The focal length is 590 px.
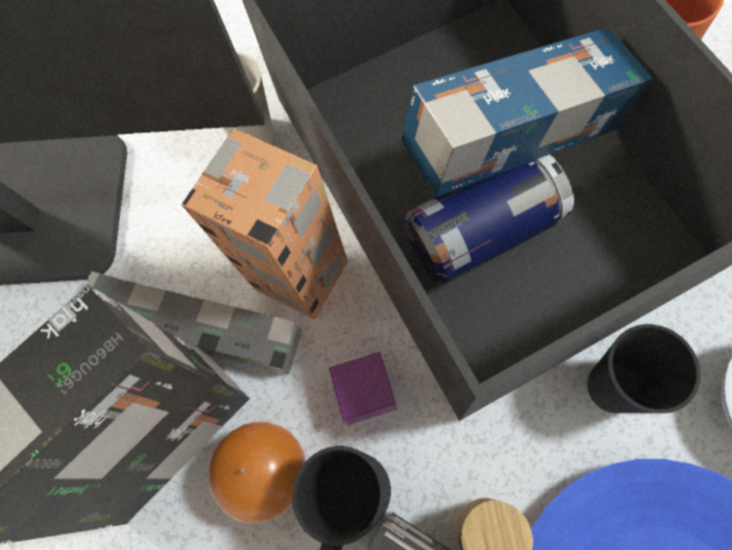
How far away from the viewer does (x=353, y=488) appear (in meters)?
0.527

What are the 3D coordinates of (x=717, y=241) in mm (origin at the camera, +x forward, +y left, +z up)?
(545, -331, 31)

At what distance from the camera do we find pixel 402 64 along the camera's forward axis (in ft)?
2.192

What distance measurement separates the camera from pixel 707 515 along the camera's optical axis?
0.489 meters

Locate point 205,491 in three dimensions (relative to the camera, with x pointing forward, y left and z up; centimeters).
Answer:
(54.1, 14.2, -19.2)

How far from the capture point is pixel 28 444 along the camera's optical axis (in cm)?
34.2

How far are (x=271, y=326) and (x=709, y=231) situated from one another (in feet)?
1.378

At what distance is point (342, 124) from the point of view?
2.129ft

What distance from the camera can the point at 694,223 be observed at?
0.563 meters

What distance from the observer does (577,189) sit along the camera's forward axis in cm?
60.1

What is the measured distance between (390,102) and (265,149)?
27.2 centimetres

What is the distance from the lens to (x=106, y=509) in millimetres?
476

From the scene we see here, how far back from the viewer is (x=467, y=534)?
0.446 meters

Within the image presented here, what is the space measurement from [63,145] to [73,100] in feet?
0.731

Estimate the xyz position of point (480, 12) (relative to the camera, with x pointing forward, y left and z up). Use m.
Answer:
(0.683, -0.135, 0.309)
